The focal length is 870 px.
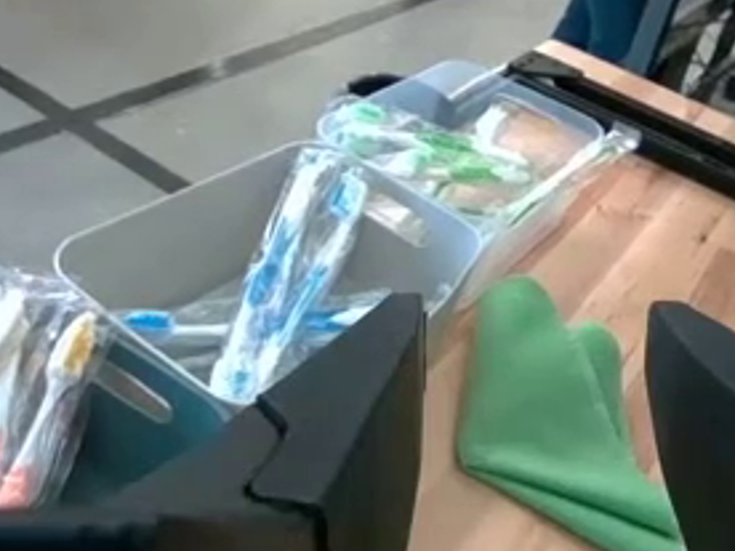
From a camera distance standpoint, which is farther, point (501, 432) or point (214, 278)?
point (214, 278)

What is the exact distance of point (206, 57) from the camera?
2.72m

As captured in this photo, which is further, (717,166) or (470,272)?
(717,166)

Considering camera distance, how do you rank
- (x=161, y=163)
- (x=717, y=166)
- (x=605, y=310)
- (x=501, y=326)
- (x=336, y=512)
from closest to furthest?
(x=336, y=512) → (x=501, y=326) → (x=605, y=310) → (x=717, y=166) → (x=161, y=163)

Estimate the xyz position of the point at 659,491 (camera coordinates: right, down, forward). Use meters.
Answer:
(0.153, 0.113, 0.448)

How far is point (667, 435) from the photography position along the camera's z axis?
9.5 cm

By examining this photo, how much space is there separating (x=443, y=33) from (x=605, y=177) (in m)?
2.61

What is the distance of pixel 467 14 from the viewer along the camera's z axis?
342.7 centimetres

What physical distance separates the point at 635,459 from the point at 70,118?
2.11m

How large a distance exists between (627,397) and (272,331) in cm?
22.3

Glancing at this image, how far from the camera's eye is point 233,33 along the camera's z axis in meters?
2.90

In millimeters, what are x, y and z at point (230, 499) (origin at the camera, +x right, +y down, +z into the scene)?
(-9, 15, 63)

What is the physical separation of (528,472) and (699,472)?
375 millimetres

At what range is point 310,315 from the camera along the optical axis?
461mm

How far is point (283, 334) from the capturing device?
445 mm

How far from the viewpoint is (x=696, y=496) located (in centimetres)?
8.7

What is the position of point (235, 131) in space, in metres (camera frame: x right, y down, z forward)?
(-0.357, -0.398, 2.399)

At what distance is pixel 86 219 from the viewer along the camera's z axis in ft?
6.50

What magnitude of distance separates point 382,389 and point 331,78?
2.76 m

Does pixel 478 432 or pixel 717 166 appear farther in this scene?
pixel 717 166

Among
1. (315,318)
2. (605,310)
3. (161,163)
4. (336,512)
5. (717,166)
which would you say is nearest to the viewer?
(336,512)

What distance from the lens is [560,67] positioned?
34.38 inches

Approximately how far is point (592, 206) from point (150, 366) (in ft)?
1.41
